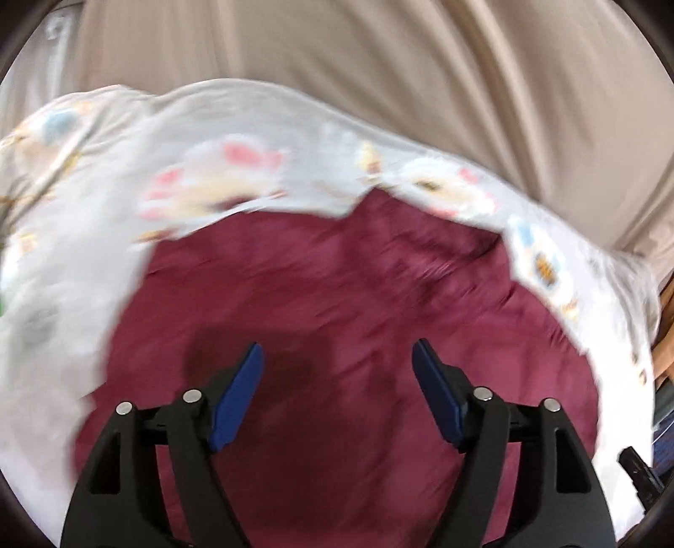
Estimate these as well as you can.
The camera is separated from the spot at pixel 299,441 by 12.6 cm.
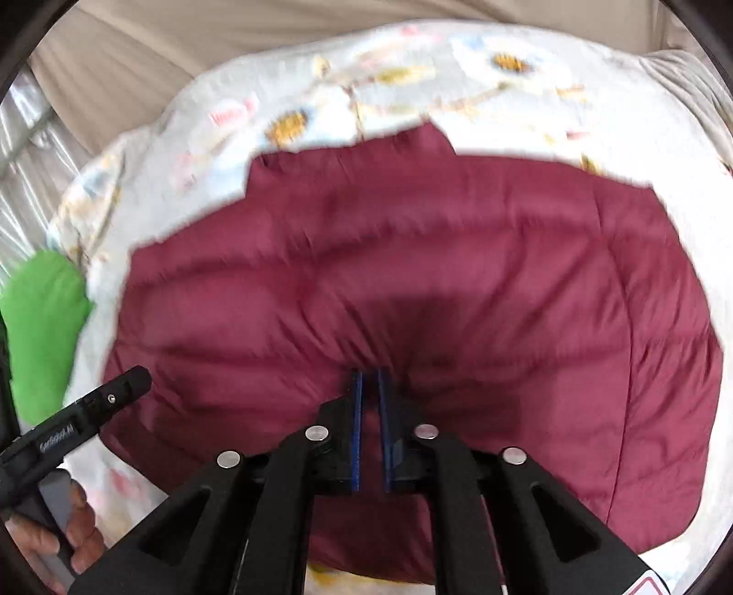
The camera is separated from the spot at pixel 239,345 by 14.4 cm.
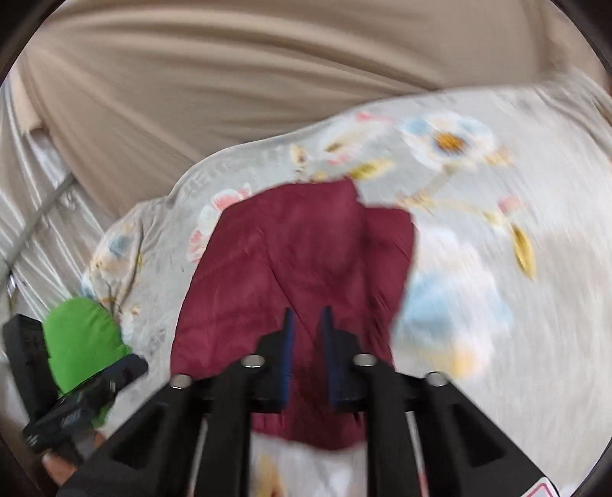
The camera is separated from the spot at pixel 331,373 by 7.3 cm.
